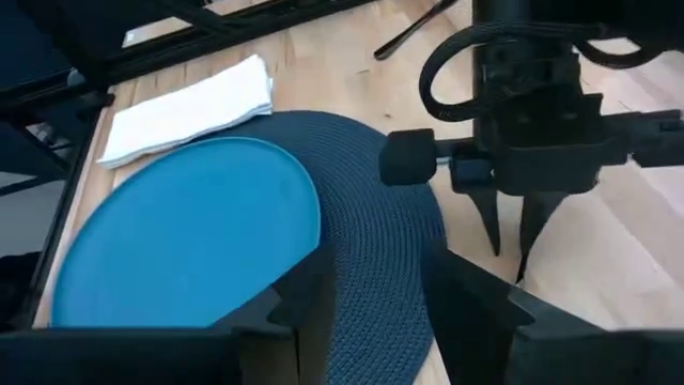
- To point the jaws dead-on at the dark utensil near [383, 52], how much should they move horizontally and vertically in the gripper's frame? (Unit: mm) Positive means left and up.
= [-45, 72]
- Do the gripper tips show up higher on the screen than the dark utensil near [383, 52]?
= no
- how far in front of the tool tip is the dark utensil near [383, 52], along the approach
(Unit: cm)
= 41.7
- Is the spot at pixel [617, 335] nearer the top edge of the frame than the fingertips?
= no
